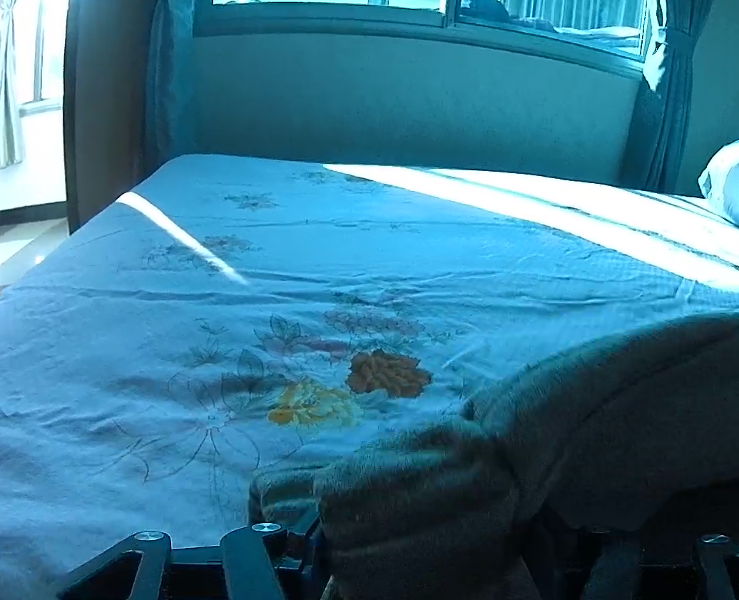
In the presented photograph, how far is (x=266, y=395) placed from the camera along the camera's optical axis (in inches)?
13.83

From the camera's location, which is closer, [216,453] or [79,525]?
[79,525]

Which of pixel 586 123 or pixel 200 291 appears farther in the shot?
pixel 586 123

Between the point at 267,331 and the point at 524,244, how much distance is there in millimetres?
399

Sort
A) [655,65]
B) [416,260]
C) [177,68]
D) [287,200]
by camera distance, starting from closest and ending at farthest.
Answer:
[416,260]
[287,200]
[177,68]
[655,65]

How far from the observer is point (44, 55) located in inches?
104.18

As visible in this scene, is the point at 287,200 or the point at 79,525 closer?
the point at 79,525

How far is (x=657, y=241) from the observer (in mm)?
802

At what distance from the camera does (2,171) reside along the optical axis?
9.032 ft

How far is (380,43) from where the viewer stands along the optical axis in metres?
1.60

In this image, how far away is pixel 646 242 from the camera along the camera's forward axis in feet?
2.56

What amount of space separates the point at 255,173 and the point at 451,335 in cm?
76.2

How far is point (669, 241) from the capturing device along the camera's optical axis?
0.82m

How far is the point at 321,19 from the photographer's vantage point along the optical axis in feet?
5.14

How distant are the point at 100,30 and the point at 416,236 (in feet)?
4.70

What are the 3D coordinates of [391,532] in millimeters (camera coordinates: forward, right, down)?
(117, 4, 54)

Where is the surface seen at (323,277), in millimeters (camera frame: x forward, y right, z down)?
(542, -47, -23)

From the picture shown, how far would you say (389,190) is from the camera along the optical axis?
38.72 inches

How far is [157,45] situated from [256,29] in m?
0.33

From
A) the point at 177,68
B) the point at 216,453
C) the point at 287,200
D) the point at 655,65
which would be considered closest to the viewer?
the point at 216,453

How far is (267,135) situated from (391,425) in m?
1.48

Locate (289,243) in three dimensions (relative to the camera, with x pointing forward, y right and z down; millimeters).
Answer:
(645, -98, -70)

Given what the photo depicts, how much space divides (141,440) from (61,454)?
52mm
